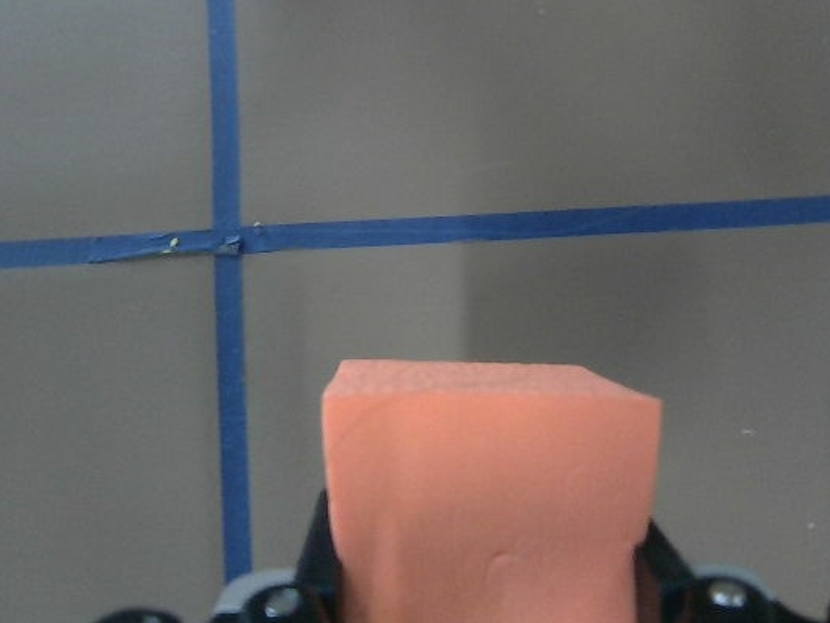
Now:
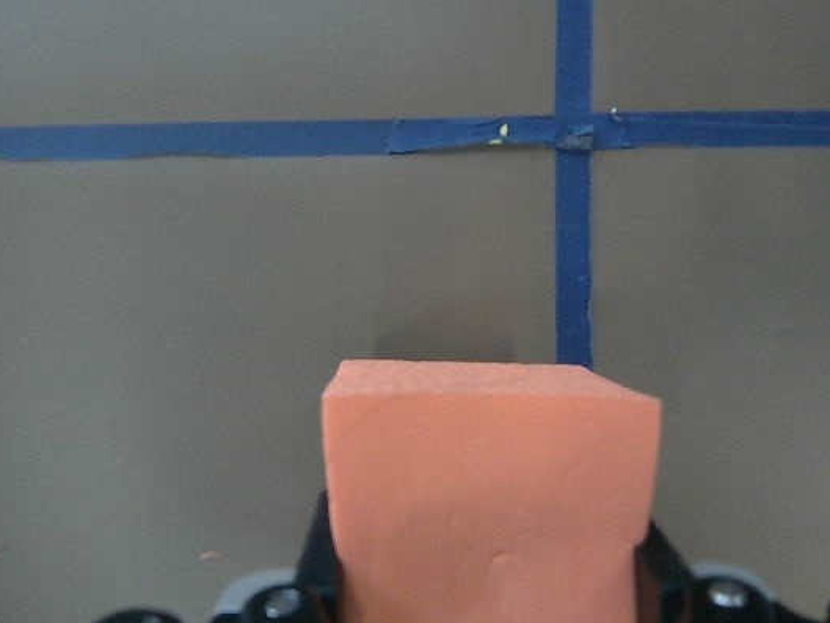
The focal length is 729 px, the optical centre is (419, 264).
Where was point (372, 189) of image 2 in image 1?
[77, 290]
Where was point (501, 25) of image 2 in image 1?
[171, 164]
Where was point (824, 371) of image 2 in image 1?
hidden
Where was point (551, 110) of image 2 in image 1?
[210, 226]
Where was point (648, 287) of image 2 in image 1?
[286, 355]
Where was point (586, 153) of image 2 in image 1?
[235, 256]
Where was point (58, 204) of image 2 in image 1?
out of view
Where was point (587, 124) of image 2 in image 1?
[235, 235]
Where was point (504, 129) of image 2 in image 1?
[174, 241]
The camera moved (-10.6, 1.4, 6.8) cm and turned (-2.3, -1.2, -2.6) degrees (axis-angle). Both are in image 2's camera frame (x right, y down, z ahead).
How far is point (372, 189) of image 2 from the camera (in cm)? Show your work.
Same point in image 1: (77, 290)
Lens distortion: small
Corrected for the turn = (77, 290) rotated by (2.3, 1.2, 2.6) degrees = (95, 246)
Disparity in x = 95 - 372 = -277 px
Pixels from centre = 95 - 419 = -324 px
Depth = (focal length * move right - pixels from centre * move ahead) / disparity = (729 * (-10.6) - (-324) * 6.8) / (-277) = (-7727.4 - (-2203.2)) / (-277) = -5524.2 / (-277) = 19.9 cm
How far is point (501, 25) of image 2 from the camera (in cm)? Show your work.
Same point in image 1: (171, 164)
Lens distortion: small
Corrected for the turn = (171, 164) rotated by (2.3, 1.2, 2.6) degrees = (192, 124)
Disparity in x = 192 - 501 = -309 px
Pixels from centre = 192 - 419 = -227 px
Depth = (focal length * move right - pixels from centre * move ahead) / disparity = (729 * (-10.6) - (-227) * 6.8) / (-309) = (-7727.4 - (-1543.6)) / (-309) = -6183.8 / (-309) = 20.0 cm
